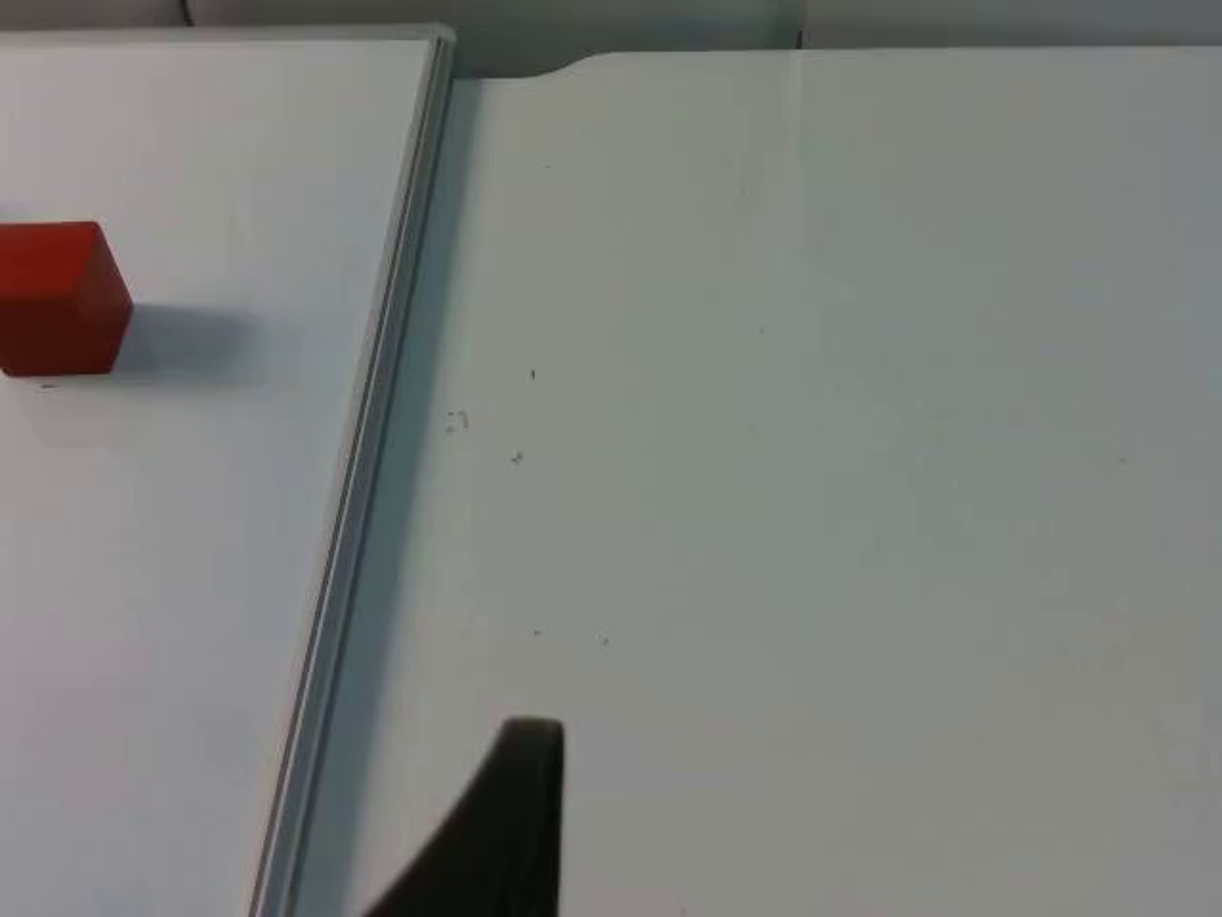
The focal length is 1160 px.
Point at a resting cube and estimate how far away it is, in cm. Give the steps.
Position in the image: (65, 304)
Opposite edges: (65, 224), (65, 373)
Span in pixels = 373 - 224 = 149 px
Real span: about 6.6 cm
Distance from the camera = focal length * real span / span in pixels = 1160 * 6.6 / 149 = 51.4 cm
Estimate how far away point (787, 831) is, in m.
0.400
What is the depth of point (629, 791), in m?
0.411
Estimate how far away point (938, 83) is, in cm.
69.9
